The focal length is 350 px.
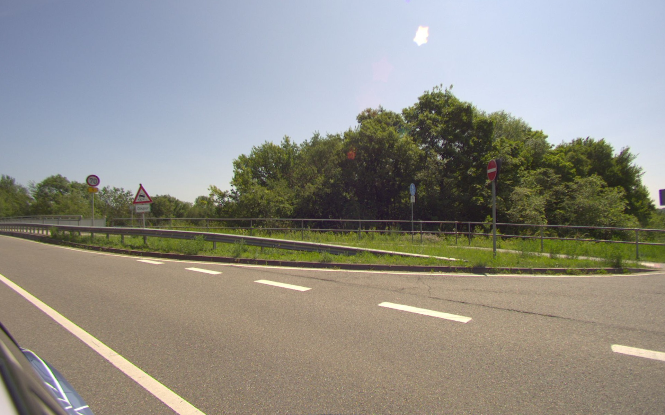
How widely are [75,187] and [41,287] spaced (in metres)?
68.4

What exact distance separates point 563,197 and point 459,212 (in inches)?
392

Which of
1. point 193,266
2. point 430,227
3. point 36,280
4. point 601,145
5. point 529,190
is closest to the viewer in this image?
point 36,280

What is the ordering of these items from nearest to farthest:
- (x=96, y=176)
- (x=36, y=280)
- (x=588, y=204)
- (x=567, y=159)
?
(x=36, y=280) < (x=96, y=176) < (x=588, y=204) < (x=567, y=159)

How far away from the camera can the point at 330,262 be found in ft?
30.5

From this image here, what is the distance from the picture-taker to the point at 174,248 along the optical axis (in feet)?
41.2

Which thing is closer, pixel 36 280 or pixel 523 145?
pixel 36 280

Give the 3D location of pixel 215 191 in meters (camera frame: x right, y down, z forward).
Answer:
(-11.71, -1.57, 36.09)

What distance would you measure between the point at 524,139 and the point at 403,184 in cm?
1345

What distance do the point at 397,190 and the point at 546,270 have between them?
17.9 meters

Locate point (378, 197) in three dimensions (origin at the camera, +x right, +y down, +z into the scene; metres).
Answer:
(4.17, -0.68, 28.18)

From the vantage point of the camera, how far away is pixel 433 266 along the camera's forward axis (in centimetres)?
872

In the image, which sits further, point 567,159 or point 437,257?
point 567,159

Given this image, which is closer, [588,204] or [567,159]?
[588,204]

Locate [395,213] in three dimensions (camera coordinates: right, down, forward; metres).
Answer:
(5.47, 0.58, 27.67)

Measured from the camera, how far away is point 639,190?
34.6 metres

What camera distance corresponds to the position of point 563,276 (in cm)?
823

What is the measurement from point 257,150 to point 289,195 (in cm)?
986

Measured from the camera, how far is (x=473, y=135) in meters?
31.9

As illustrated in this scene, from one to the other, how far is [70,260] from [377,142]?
2006cm

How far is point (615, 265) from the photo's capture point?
9.37 m

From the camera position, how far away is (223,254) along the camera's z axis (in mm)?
10905

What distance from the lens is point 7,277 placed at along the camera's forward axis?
8.45 metres
